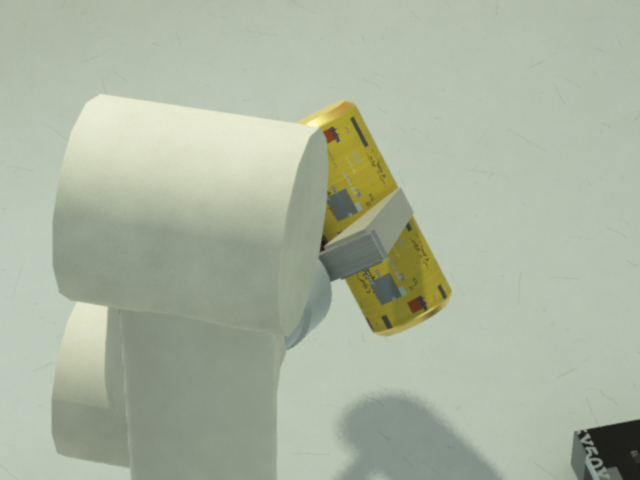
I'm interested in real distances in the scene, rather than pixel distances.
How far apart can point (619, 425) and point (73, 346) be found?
45.8 centimetres

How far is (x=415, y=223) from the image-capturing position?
4.511 ft

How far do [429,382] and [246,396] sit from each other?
0.554 meters

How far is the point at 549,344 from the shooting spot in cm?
156.0

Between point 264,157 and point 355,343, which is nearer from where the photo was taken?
point 264,157

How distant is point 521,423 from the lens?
4.933ft

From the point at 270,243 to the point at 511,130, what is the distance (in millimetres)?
849

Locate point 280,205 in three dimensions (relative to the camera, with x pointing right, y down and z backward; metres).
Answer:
(-0.015, -0.013, -0.908)

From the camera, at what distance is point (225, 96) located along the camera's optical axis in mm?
1768

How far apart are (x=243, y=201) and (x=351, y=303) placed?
0.685 m

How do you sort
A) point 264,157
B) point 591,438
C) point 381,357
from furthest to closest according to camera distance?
point 381,357 > point 591,438 > point 264,157

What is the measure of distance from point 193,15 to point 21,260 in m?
0.315

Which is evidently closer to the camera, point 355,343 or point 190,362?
point 190,362

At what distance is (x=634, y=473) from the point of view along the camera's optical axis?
142.8 cm

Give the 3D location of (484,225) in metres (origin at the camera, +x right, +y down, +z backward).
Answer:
(0.116, -0.010, -1.654)

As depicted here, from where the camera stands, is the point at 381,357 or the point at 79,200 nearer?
the point at 79,200

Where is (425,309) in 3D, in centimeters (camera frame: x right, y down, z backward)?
(6.1, 4.0, -136.3)

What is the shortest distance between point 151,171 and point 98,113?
0.126 ft

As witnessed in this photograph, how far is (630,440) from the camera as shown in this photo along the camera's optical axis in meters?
1.449

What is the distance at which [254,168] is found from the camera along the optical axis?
91.6cm

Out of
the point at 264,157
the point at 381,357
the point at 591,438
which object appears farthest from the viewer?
the point at 381,357

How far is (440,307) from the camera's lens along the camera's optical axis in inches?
53.92

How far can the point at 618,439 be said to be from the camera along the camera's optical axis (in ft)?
4.757
